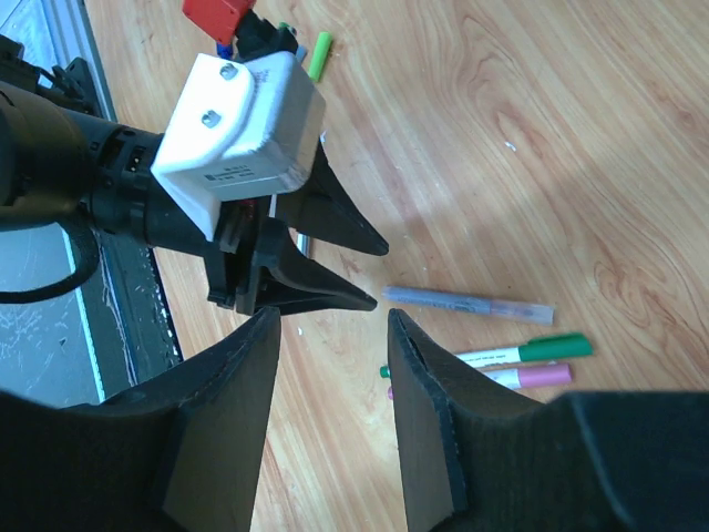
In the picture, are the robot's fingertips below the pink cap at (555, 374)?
no

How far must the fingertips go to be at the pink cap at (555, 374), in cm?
18.2

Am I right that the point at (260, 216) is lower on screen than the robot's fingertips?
no

